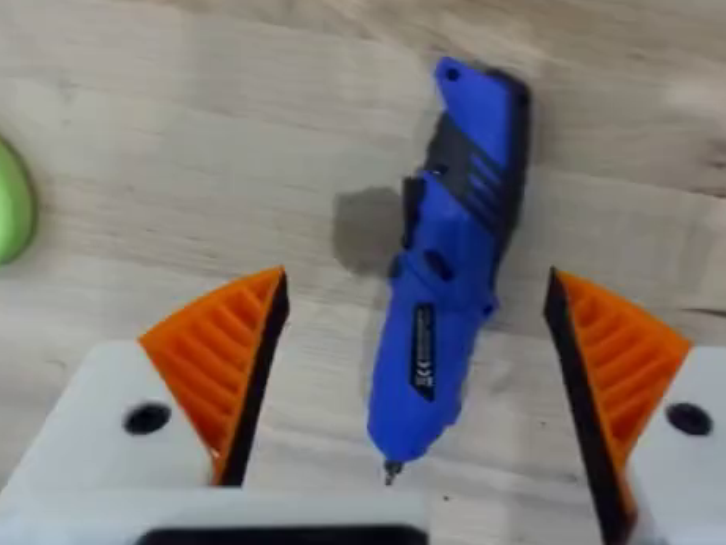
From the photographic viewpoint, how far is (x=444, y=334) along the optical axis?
275 millimetres

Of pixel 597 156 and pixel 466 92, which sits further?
pixel 597 156

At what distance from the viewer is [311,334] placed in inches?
13.06

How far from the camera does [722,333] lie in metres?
0.291

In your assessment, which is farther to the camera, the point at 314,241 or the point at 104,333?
the point at 104,333

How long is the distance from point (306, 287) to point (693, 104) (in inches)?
8.48

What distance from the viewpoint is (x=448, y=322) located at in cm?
27.3

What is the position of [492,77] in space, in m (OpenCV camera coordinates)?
(0.055, -0.082, 0.240)

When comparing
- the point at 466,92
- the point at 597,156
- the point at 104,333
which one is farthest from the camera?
the point at 104,333

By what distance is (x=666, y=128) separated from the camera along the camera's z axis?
26.5 cm

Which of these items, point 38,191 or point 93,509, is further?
point 38,191

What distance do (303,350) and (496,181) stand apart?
5.98 inches

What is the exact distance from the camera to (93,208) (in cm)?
32.8

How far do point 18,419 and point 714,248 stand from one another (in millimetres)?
426

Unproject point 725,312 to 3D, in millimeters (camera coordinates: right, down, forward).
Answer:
(189, 21, 287)

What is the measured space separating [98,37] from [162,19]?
0.036 m

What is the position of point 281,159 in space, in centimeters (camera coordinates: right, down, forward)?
(-4.2, -5.8, 30.2)

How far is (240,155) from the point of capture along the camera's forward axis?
305mm

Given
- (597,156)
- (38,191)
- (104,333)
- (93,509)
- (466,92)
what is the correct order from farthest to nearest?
(104,333) → (38,191) → (597,156) → (466,92) → (93,509)

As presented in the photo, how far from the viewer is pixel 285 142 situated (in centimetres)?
29.8

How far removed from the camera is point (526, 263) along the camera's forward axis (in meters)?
0.297

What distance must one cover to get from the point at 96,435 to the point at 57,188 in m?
0.252

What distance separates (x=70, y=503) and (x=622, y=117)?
0.265 m
